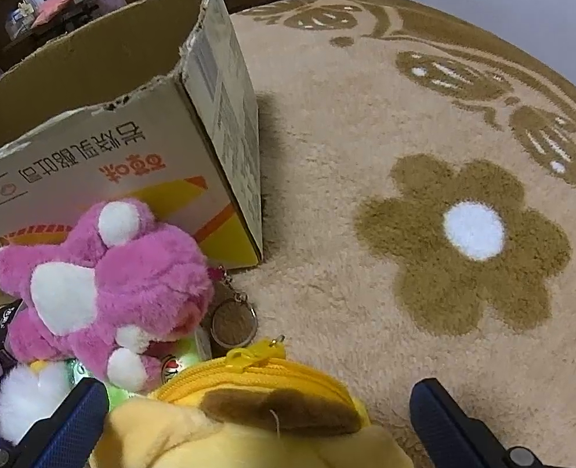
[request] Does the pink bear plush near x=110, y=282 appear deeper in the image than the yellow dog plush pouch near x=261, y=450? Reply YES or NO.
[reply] YES
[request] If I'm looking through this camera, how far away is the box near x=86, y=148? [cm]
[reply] About 10.7 cm
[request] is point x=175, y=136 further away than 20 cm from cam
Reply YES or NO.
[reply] NO
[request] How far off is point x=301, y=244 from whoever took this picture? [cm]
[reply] About 19.0 cm
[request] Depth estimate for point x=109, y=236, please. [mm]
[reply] About 121 mm
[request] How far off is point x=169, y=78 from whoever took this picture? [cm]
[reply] About 9.5 cm
